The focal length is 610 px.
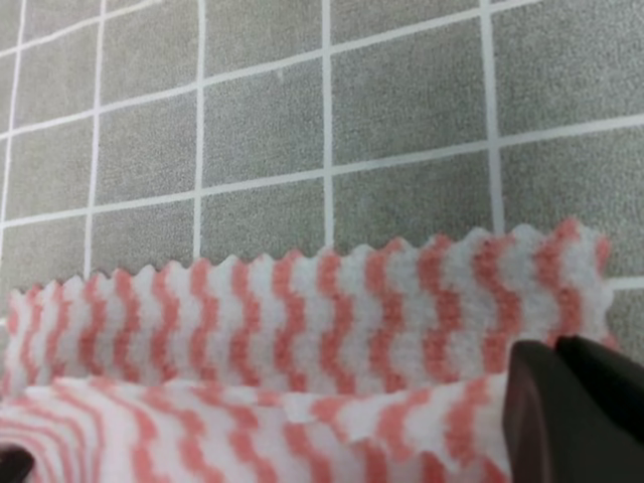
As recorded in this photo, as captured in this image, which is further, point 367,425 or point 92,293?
point 92,293

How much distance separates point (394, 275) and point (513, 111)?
0.052 m

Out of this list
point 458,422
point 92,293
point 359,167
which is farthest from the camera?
point 92,293

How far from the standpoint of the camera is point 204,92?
0.208 meters

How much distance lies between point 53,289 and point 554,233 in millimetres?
170

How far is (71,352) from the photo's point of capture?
213 millimetres

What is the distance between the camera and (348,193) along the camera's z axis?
176mm

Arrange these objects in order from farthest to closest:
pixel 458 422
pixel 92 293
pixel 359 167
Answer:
1. pixel 92 293
2. pixel 359 167
3. pixel 458 422

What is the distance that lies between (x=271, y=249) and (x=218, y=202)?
0.026m

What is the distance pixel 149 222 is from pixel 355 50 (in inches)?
3.48

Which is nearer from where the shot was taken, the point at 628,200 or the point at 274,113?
the point at 628,200

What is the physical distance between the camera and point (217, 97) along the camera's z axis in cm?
20.4

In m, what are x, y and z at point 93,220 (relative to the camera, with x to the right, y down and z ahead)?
(-0.078, -0.014, 0.221)

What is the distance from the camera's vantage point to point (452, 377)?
152mm

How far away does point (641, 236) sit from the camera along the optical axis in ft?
0.456

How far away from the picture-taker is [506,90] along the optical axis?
159 millimetres

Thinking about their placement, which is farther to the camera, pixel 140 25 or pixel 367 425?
pixel 140 25

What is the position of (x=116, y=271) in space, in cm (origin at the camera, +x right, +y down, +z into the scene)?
(-6.7, 0.4, 21.0)

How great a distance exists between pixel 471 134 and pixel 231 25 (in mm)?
94

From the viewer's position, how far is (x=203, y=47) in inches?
8.30

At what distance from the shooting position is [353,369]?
164 mm

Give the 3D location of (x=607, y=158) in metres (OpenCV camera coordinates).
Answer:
(0.069, -0.024, 0.145)

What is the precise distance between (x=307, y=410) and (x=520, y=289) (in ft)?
0.205
